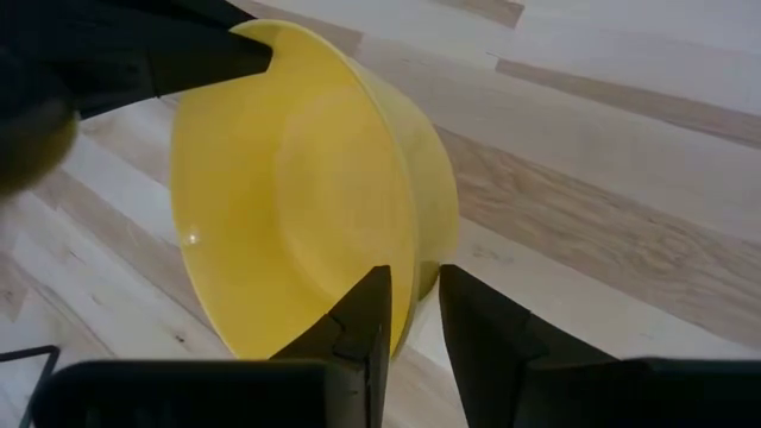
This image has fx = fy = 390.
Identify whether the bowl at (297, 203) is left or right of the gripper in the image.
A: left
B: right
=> A
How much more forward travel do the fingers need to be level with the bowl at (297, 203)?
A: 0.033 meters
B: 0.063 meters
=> B
